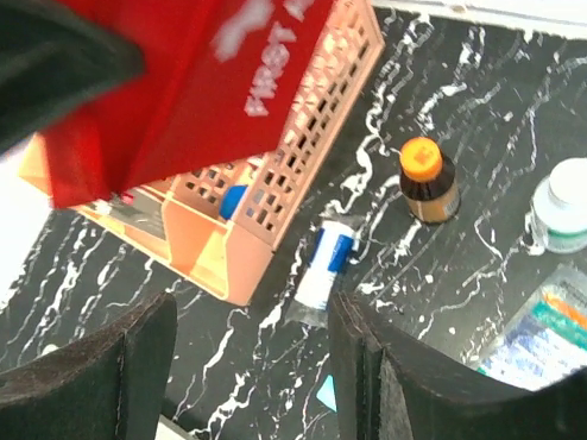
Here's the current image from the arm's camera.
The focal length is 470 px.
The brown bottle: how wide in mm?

41 millimetres

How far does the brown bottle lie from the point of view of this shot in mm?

351 millimetres

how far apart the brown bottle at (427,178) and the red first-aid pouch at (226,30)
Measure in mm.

219 millimetres

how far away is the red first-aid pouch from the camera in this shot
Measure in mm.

180 millimetres

